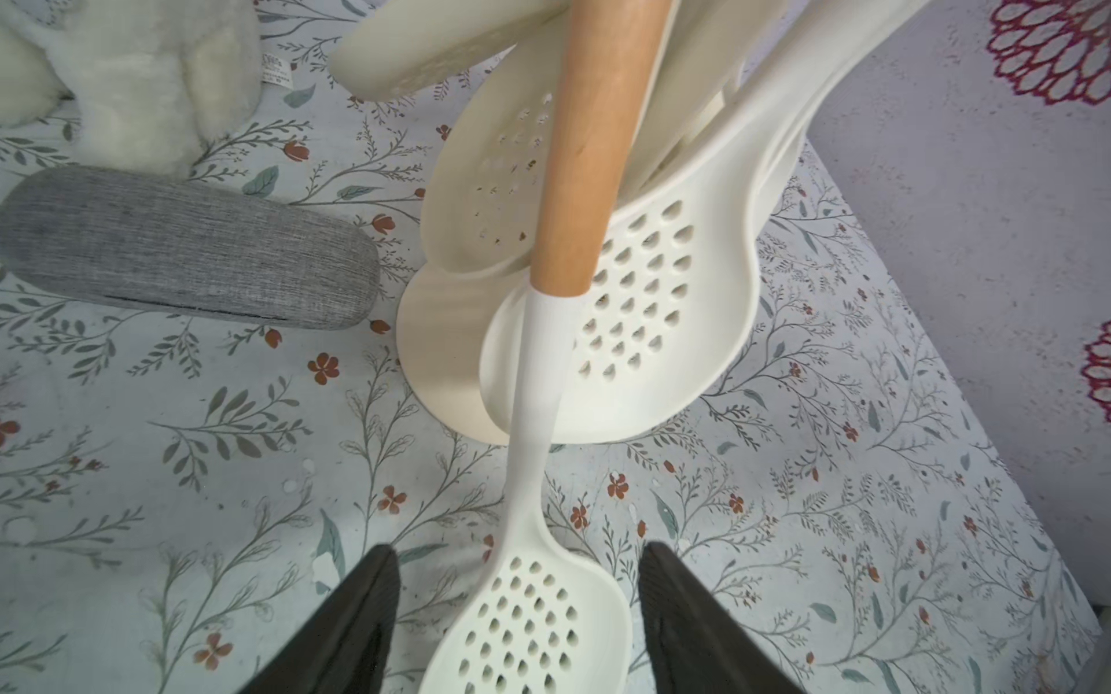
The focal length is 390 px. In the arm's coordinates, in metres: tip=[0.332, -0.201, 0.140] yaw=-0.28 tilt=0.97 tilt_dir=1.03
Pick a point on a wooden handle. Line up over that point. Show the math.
Wooden handle: at (615, 27)
Going straight down, the gripper lands at: (441, 555)
Gap right in the image ≈ -0.011 m, after correcting for the viewing angle (in raw pixels, the point is right of the landing spot)
Gap up in the image ≈ 0.079 m
Image right, in the arm's axes = (cos(yaw), sin(yaw)) = (cos(-0.28), sin(-0.28)) = (0.961, -0.276)
Image up, in the arm's axes = (-sin(yaw), cos(yaw)) = (0.276, 0.961)
Move = gap right · image right + gap up · image up = -0.011 · (0.961, -0.276) + 0.079 · (0.276, 0.961) = (0.011, 0.079) m
New position = tip + move = (0.332, -0.201) + (0.011, 0.079) = (0.343, -0.122) m
Length of the move = √(0.011² + 0.079²) = 0.080 m
Lined up before the move (within 0.02 m)? 0.080 ≥ 0.02, so no
